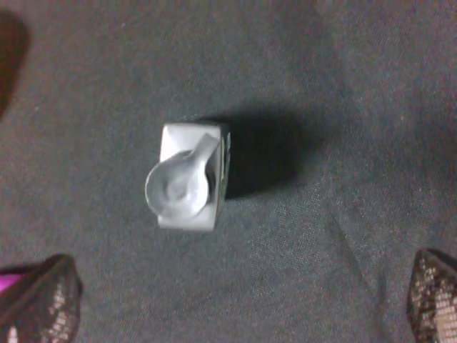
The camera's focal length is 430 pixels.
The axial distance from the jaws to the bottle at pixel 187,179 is 9.5 cm.
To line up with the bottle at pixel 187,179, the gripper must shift left.
